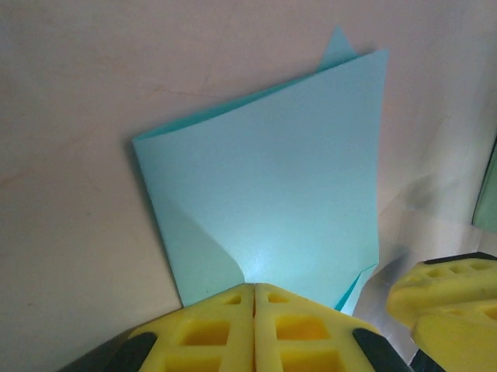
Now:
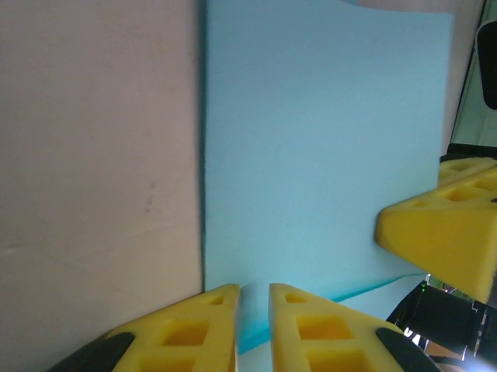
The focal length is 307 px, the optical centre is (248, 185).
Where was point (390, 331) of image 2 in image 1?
on the gripper
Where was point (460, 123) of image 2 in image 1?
[486, 191]
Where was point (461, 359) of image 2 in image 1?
out of view
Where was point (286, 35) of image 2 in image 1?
[374, 133]
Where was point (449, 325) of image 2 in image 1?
out of view
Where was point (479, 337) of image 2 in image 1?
out of view
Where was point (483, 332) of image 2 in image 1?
out of view
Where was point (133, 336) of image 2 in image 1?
on the gripper
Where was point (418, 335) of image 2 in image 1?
out of view
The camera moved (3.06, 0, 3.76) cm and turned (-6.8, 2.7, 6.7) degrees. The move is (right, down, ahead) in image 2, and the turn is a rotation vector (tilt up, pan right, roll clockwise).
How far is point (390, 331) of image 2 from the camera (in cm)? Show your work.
In image 1: it moves with the camera, so can't triangulate
Depth: about 6.3 cm
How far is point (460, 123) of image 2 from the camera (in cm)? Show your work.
In image 1: (486, 191)
Lens distortion: small
Without the rotation = (486, 191) rotated by (6.8, -2.7, -6.7) degrees = (463, 129)
Disparity in y = 129 - 123 = 6 px, too small to triangulate
Depth: about 34.7 cm
